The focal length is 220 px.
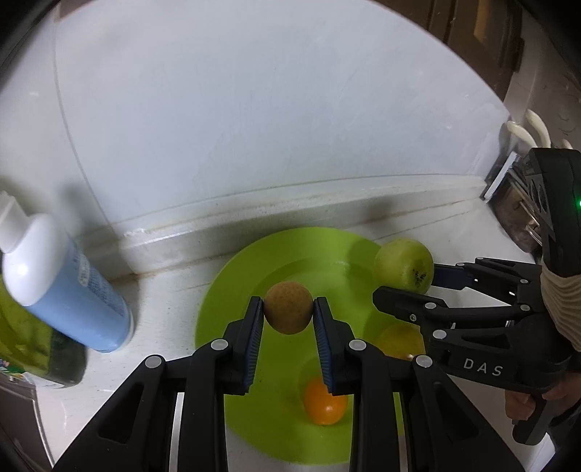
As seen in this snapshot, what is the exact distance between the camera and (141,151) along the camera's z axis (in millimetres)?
122

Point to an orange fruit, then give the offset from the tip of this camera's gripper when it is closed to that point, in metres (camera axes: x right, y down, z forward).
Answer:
[324, 403], offset (0.024, 0.069, -0.011)

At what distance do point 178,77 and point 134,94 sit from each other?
3.1cm

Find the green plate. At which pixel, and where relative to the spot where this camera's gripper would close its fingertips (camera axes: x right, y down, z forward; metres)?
[218,327], offset (-0.054, 0.028, 0.030)

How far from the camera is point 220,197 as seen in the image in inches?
7.35

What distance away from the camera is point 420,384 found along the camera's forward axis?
1.95 inches

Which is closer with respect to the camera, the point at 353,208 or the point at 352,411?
the point at 352,411

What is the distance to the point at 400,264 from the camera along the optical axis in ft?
0.448

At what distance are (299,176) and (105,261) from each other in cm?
20.6

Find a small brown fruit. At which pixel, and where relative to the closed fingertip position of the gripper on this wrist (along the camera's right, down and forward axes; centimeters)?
(288,307), offset (0.0, -0.5, -2.2)

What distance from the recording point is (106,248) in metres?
0.157

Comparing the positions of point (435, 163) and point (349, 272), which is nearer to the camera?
point (349, 272)

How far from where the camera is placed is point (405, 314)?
11.8 centimetres

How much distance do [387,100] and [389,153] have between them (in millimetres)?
69

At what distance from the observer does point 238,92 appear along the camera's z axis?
0.395 ft

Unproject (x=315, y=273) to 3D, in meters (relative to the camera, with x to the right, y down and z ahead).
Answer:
(0.027, 0.026, 0.214)

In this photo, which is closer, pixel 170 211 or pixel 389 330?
pixel 389 330

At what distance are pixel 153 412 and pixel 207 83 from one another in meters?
0.164

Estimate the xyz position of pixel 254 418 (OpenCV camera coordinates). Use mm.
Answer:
(-23, 121, 122)

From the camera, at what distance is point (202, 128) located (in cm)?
13.1
